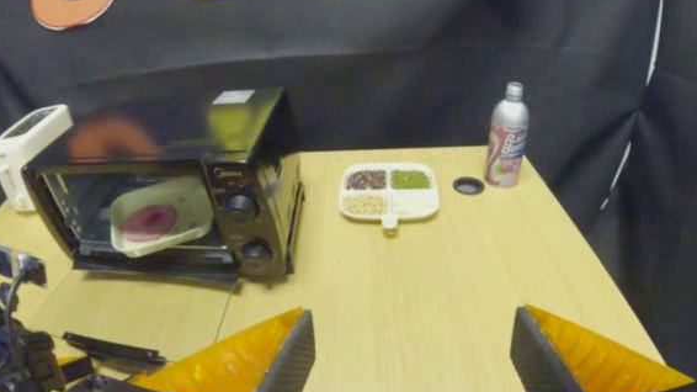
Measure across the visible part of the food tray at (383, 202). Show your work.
Actual span ≈ 15.7 cm
Edges: (339, 196), (437, 196)
Apparent span = 437 - 339 = 98 px
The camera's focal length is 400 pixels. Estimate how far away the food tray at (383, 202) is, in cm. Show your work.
Depth = focal length * actual span / apparent span = 400 * 15.7 / 98 = 64.1 cm
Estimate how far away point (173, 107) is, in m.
0.492
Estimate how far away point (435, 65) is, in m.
0.776
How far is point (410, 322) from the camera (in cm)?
41.1
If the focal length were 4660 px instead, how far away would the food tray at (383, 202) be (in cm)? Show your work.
Depth = focal length * actual span / apparent span = 4660 * 15.7 / 98 = 746.6 cm
